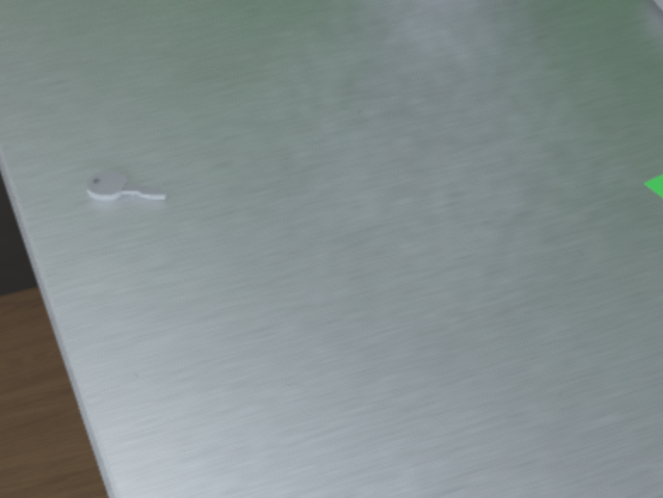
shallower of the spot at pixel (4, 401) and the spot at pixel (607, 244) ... the spot at pixel (607, 244)
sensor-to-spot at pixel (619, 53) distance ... 79.5 cm
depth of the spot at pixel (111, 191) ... 68.8 cm
